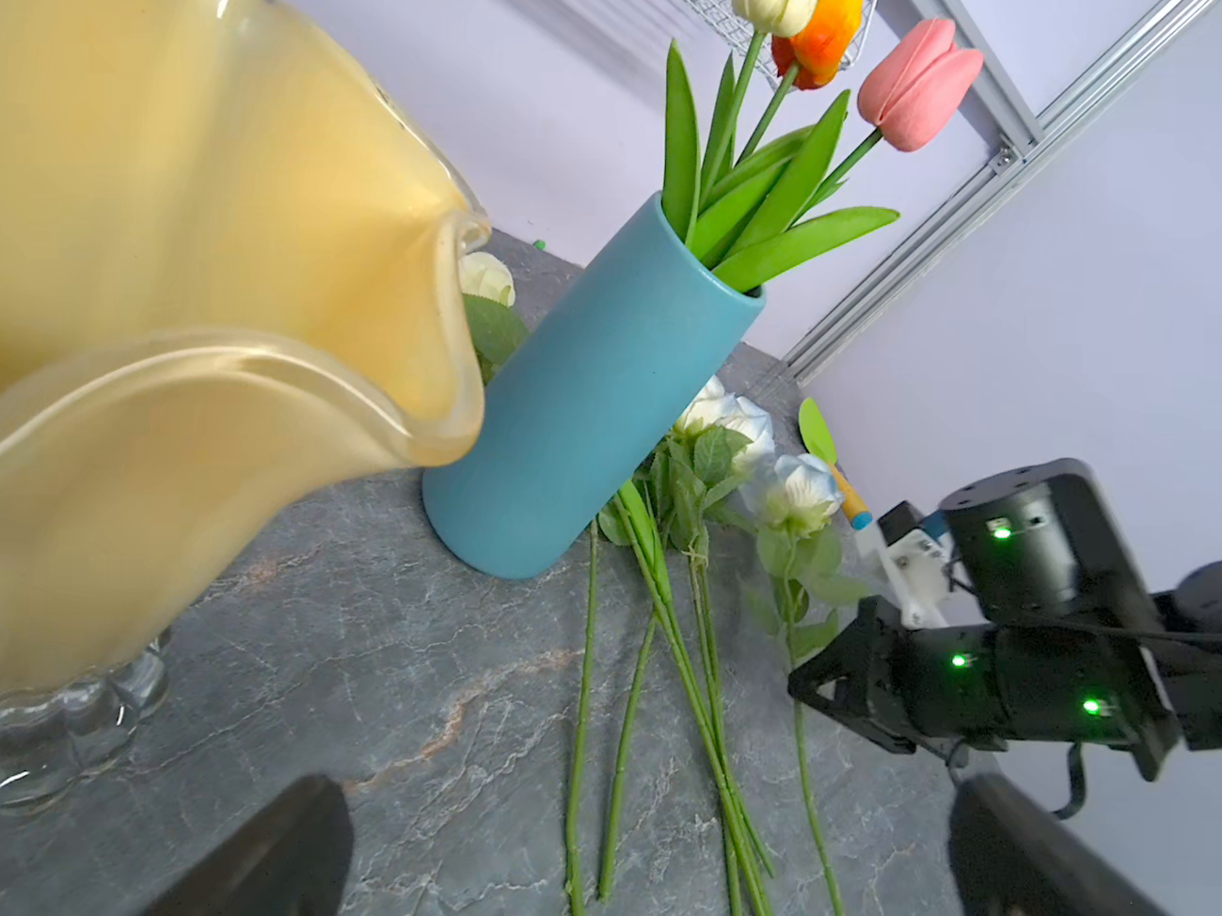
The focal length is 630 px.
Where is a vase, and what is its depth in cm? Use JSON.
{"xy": [590, 392], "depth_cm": 30.4}
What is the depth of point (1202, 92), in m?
0.666
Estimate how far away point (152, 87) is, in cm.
15.2
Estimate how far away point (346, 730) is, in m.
0.286
